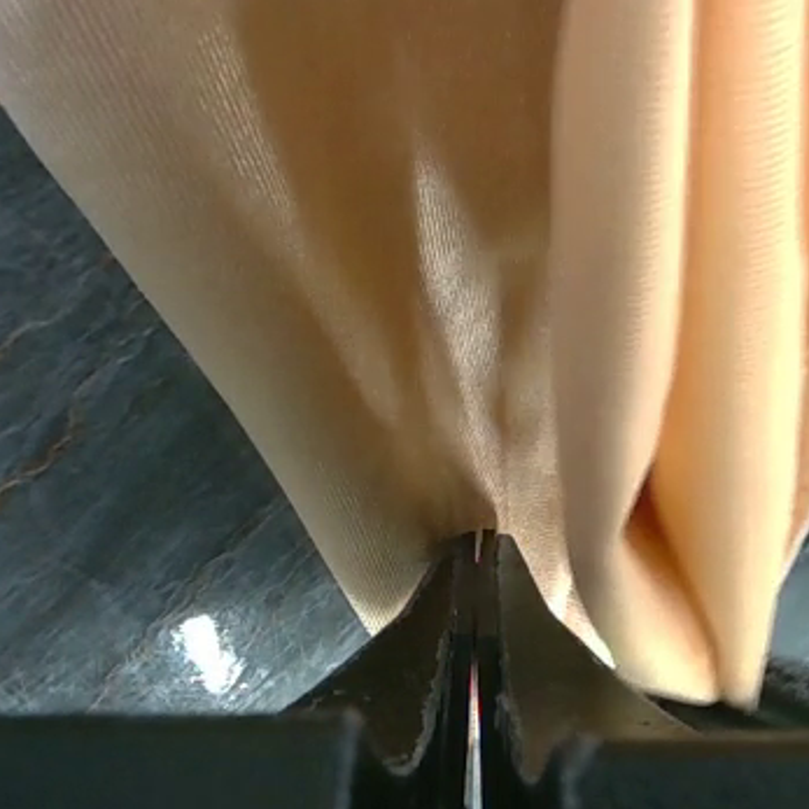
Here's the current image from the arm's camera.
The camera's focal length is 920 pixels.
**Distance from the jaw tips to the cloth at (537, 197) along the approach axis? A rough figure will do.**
2 cm.

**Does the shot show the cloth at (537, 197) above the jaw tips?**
Yes.

